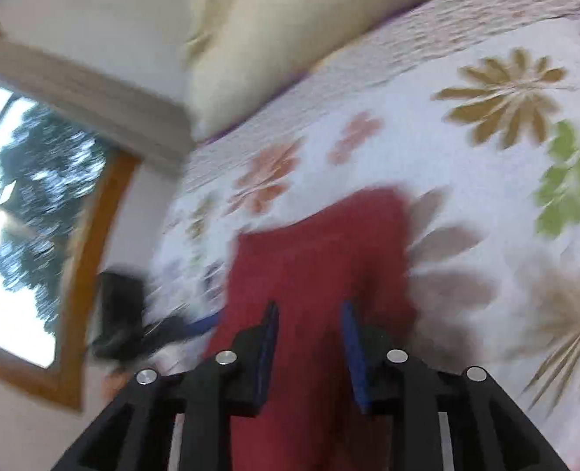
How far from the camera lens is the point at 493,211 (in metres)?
0.138

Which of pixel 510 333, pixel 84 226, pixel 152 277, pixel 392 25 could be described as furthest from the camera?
pixel 84 226

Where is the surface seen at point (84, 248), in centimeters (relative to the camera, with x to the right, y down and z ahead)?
(-101.7, 6.1, 103.7)

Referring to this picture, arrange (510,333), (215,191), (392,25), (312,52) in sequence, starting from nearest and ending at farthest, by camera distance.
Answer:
(510,333), (392,25), (312,52), (215,191)

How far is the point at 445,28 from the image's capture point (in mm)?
228

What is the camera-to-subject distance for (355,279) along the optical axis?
0.199 m

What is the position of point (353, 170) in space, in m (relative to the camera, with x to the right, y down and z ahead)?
(0.068, -0.070, 0.278)

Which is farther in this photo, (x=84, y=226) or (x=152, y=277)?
(x=84, y=226)

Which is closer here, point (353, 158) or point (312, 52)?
point (353, 158)

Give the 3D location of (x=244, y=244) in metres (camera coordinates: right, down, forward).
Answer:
(-0.061, 0.012, 0.354)

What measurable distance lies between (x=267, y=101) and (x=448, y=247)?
1.853ft

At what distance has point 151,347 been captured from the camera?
0.724 ft

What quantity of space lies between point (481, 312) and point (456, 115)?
168 millimetres

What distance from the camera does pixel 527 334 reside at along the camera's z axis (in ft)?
0.305

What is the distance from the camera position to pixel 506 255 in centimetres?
12.2

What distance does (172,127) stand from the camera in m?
1.201

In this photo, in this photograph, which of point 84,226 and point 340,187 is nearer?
point 340,187

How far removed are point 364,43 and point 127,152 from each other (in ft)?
4.213

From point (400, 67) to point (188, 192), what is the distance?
2.140ft

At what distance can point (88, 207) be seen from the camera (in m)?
1.070

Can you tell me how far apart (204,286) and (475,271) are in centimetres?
41.7

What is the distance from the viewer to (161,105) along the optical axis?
1168mm

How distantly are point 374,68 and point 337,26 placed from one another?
148mm
